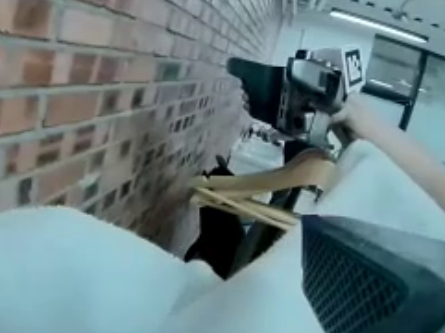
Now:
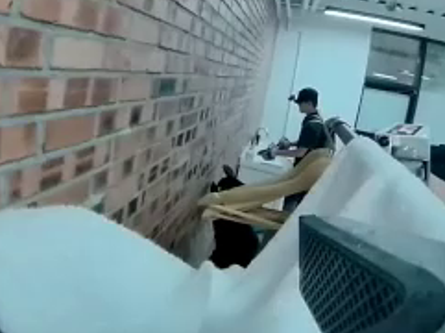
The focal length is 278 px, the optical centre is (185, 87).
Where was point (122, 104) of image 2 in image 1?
[126, 85]
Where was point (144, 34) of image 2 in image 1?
[155, 15]
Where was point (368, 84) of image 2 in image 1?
[365, 89]
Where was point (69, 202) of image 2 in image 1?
[63, 181]
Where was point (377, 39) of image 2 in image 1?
[379, 46]
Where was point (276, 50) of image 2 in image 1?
[277, 46]
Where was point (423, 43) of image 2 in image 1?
[424, 55]
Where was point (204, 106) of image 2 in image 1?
[204, 94]
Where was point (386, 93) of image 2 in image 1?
[382, 100]
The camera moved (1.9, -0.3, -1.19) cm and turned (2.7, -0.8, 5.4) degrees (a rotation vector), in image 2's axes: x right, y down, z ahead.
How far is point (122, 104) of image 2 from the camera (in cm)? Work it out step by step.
Match in image 1: (126, 85)
Lens distortion: small
Without the rotation = (126, 85) rotated by (-2.7, 0.8, -5.4) degrees = (131, 103)
Shift in x = 131 - 122 = 9 px, too small to triangulate
Estimated depth ≈ 55.0 cm
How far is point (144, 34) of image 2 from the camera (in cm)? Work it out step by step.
Match in image 1: (155, 15)
Lens distortion: small
Without the rotation = (155, 15) rotated by (-2.7, 0.8, -5.4) degrees = (153, 32)
Shift in x = 153 - 144 = 9 px, too small to triangulate
Estimated depth ≈ 57.8 cm
